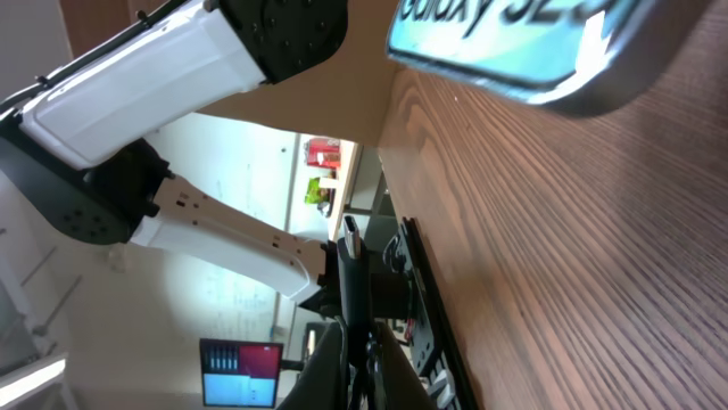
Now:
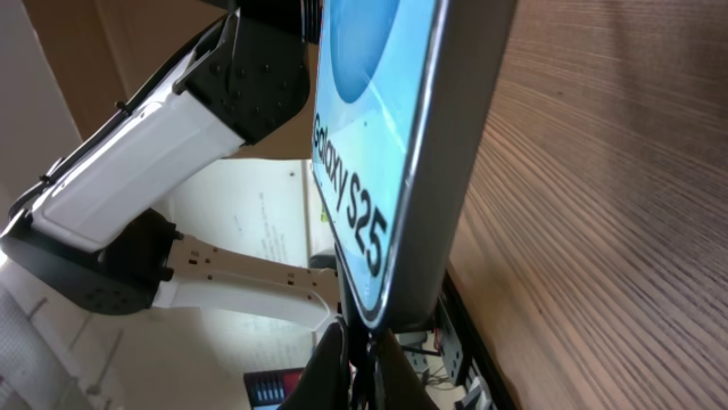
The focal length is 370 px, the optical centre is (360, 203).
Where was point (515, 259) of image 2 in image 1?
[506, 259]
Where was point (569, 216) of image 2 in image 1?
[571, 223]
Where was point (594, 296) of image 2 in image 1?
[582, 303]
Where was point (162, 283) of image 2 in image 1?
[145, 218]
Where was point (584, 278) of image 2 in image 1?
[575, 285]
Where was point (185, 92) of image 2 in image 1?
[217, 11]
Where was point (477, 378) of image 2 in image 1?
[443, 371]
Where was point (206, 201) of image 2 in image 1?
[192, 160]
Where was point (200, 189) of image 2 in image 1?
[189, 146]
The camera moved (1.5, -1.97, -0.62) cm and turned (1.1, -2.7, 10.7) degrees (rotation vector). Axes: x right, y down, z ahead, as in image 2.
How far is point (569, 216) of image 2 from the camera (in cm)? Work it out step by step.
Same point in image 1: (571, 223)
Lens distortion: small
Without the rotation = (571, 223) rotated by (-1.1, 2.7, -10.7) degrees = (595, 188)
Shift in y = 188 − 216 = -28 px
Pixels from centre = 188 − 203 = -15 px
Depth = (focal length × move down − pixels from centre × move ahead) ÷ shift = (370 × (-1.97) − (-15) × (-0.62)) ÷ (-28) = (-728.9 − 9.3) ÷ (-28) = -738.2 ÷ (-28) = 26.4 cm
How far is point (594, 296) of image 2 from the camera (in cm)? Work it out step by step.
Same point in image 1: (582, 303)
Lens distortion: small
Without the rotation = (582, 303) rotated by (-1.1, 2.7, -10.7) degrees = (624, 268)
Shift in x = 624 − 594 = 30 px
Pixels from centre = 624 − 360 = 264 px
Depth = (focal length × move right − pixels from centre × move ahead) ÷ shift = (370 × 1.5 − 264 × (-0.62)) ÷ 30 = (555 − (-163.68)) ÷ 30 = 718.68 ÷ 30 = 24.0 cm
